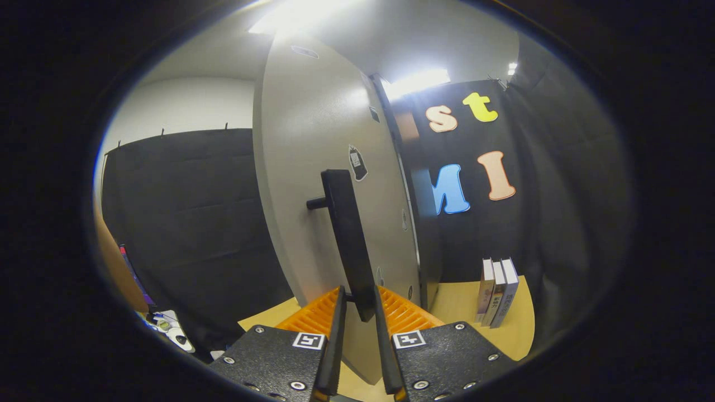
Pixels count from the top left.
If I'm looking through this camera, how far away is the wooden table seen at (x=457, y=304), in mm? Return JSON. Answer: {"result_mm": 550}
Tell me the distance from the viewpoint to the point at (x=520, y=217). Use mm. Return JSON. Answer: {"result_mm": 748}
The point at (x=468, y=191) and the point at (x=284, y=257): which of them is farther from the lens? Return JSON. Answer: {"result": "point at (x=468, y=191)"}
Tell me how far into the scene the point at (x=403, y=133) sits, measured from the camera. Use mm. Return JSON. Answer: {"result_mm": 421}
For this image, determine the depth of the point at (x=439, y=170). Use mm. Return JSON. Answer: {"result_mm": 955}
